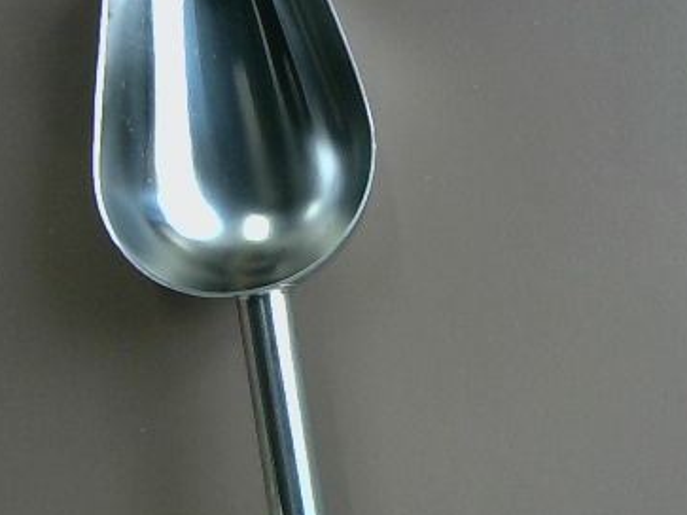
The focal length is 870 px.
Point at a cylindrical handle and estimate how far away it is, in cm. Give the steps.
Pixel: (277, 387)
Edges: (260, 439), (309, 431)
Size in pixels = sqrt((309 - 260)^2 + (439 - 431)^2) = 50 px
True size: about 1.7 cm
Depth = focal length * true size / size in pixels = 870 * 1.7 / 50 = 29.6 cm
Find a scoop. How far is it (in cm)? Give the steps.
Pixel: (235, 148)
Edges: (110, 234), (339, 244)
Size in pixels = sqrt((339 - 110)^2 + (244 - 234)^2) = 229 px
True size: about 7.7 cm
Depth = focal length * true size / size in pixels = 870 * 7.7 / 229 = 29.3 cm
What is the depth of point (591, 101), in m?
0.332
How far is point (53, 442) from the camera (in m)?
0.339
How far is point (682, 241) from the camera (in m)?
0.333
